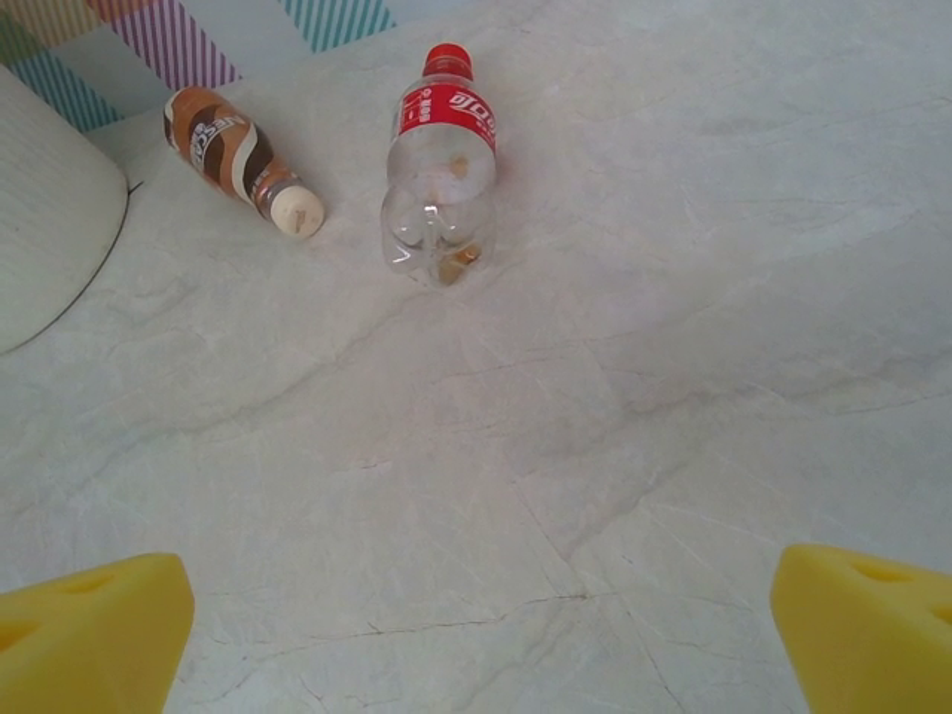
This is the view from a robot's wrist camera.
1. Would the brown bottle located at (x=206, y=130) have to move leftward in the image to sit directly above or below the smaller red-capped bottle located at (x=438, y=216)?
no
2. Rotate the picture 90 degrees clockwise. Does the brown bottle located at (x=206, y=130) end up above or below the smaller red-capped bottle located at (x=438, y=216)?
above
